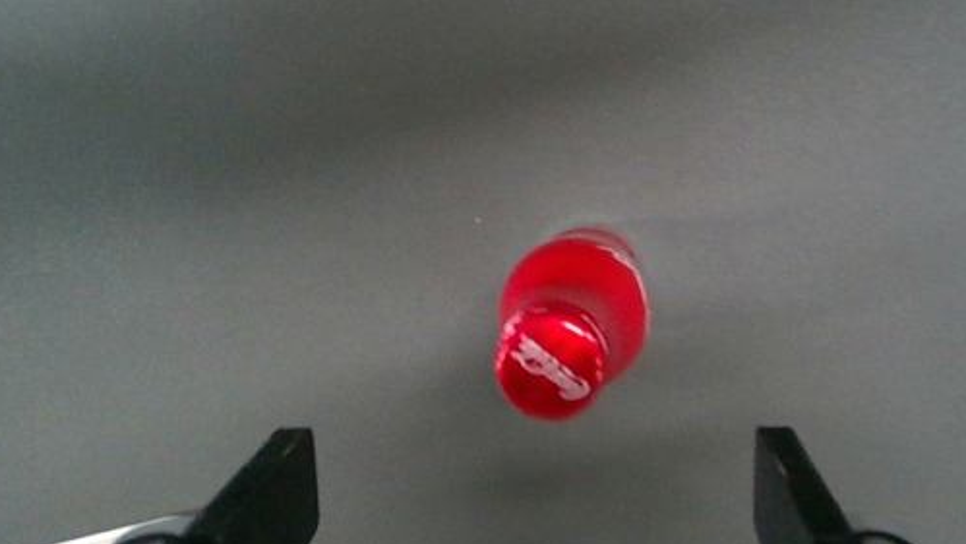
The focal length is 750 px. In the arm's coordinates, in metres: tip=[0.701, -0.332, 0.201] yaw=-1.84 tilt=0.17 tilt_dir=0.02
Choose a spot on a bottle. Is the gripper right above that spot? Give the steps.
Bottle: at (572, 314)
Going straight down, the gripper lands at: (539, 409)
Gap right in the image ≈ 0.007 m
Gap up in the image ≈ 0.023 m
Image right, in the arm's axes = (cos(yaw), sin(yaw)) = (cos(-1.84), sin(-1.84)) = (-0.266, -0.964)
Image up, in the arm's axes = (-sin(yaw), cos(yaw)) = (0.964, -0.266)
Move = gap right × image right + gap up × image up = 0.007 × (-0.266, -0.964) + 0.023 × (0.964, -0.266) = (0.020, -0.013) m
Goal = tip + move = (0.701, -0.332) + (0.020, -0.013) = (0.721, -0.345) m
Length of the move = √(0.020² + (-0.013)²) = 0.024 m
Lined up (within 0.02 m)? 0.024 ≥ 0.02, so no
